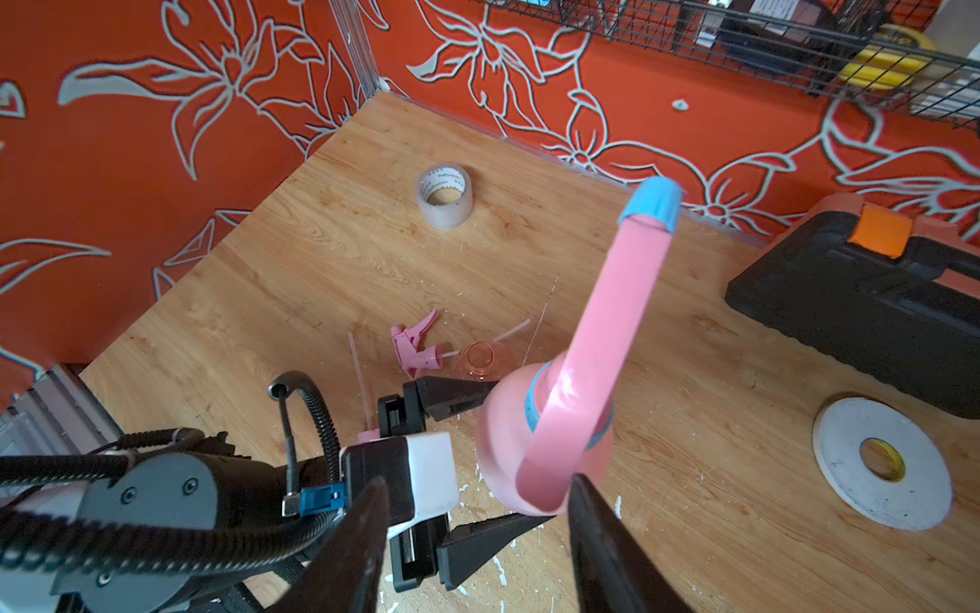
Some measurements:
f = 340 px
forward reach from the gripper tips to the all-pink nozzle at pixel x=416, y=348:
33.8 centimeters
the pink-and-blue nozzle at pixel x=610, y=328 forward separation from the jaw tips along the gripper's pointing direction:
2.0 centimeters
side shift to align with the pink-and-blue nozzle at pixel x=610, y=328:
3.6 centimeters to the right
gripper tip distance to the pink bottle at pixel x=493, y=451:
9.8 centimeters
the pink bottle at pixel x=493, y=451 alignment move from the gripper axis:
0.6 centimeters to the right and 6.7 centimeters down
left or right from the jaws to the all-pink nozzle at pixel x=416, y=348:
Left
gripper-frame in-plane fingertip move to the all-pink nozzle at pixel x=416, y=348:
9.1 centimeters to the left and 18.3 centimeters down
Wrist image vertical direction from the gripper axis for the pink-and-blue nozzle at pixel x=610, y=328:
Up
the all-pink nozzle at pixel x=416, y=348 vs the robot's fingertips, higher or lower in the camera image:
Higher
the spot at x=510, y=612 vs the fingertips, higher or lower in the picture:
Lower
